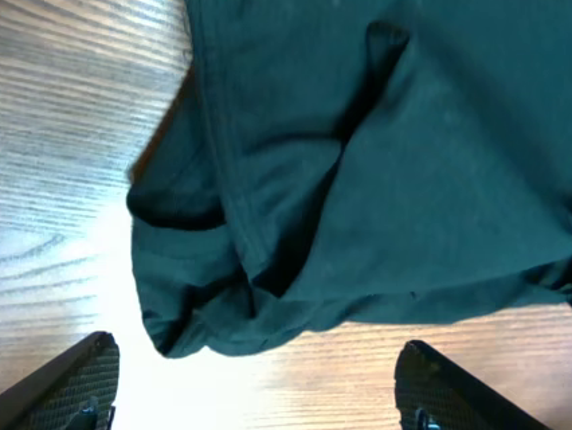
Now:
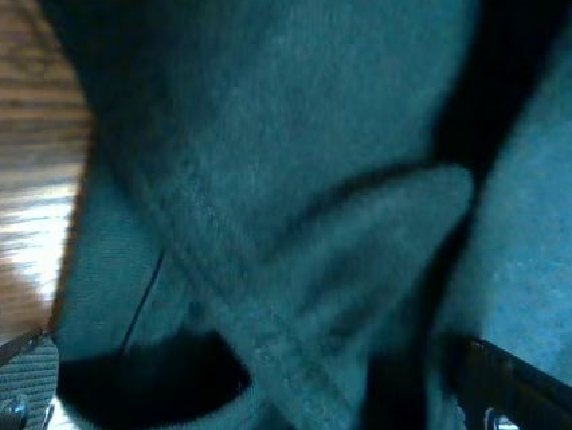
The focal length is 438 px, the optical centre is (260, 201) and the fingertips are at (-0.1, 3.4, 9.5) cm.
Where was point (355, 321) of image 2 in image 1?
[277, 200]
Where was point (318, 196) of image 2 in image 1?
[274, 136]
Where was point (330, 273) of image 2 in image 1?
[271, 173]
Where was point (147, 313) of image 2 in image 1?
[183, 177]
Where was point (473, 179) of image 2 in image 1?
[341, 146]
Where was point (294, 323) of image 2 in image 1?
[250, 193]
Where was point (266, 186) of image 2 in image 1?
[254, 125]
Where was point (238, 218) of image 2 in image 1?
[238, 134]
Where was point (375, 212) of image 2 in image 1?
[296, 150]
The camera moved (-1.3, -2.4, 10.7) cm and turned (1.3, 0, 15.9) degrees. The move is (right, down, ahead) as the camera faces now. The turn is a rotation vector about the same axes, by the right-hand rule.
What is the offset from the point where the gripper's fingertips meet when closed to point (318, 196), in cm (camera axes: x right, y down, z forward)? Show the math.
Match in image 1: (274, 136)
Lens distortion: small
With the camera's turn undone = (274, 136) rotated by (-1.3, 0, -15.9) degrees = (257, 145)
Shift in x = 257 − 318 = -61 px
Pixels from centre = 257 − 260 = -3 px
Depth = (focal length × move right − pixels from centre × move ahead) / shift = (438 × (-1.3) − (-3) × 10.7) / (-61) = (-569.4 − (-32.1)) / (-61) = -537.3 / (-61) = 8.8 cm
Right of the camera = (x − centre x) × depth / focal length = (318 − 260) × 8.8 / 438 = 1.2 cm
Down from the camera = (y − centre y) × depth / focal length = (196 − 201) × 8.8 / 438 = -0.1 cm
From the fingertips = (right, down, depth) − fingertips = (1.2, -0.1, 8.8) − (-0.1, 3.4, 9.5) = (1.3, -3.5, -0.7) cm
Would closing now pinch that exact spot? no
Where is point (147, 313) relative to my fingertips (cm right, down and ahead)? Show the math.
Match in image 1: (183, 177)
Lens distortion: small
With the camera's turn undone = (183, 177) rotated by (-1.3, 0, -15.9) degrees = (181, 209)
Shift in y = 209 − 313 = -104 px
Pixels from centre = 209 − 201 = 8 px
Depth = (focal length × move down − pixels from centre × move ahead) / shift = (438 × (-2.4) − 8 × 10.7) / (-104) = (-1051.2 − 85.6) / (-104) = -1136.8 / (-104) = 10.9 cm
Right of the camera = (x − centre x) × depth / focal length = (147 − 260) × 10.9 / 438 = -2.8 cm
Down from the camera = (y − centre y) × depth / focal length = (313 − 201) × 10.9 / 438 = 2.8 cm
From the fingertips = (right, down, depth) − fingertips = (-2.8, 2.8, 10.9) − (-0.1, 3.4, 9.5) = (-2.7, -0.6, 1.4) cm
Would closing now pinch that exact spot? no
